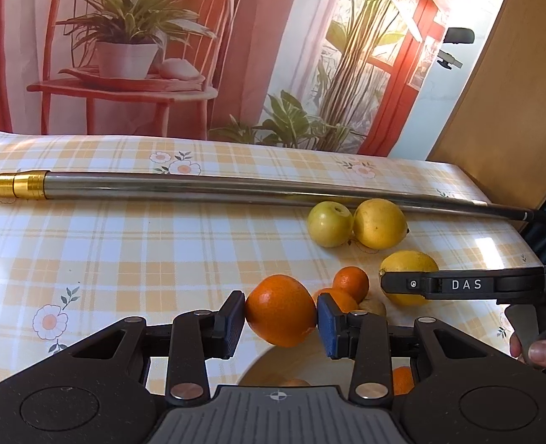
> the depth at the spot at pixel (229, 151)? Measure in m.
0.403 m.
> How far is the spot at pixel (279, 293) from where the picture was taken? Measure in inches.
5.0 in.
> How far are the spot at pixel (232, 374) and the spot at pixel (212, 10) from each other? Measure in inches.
23.8 in.
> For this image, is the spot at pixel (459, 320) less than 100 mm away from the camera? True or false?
False.
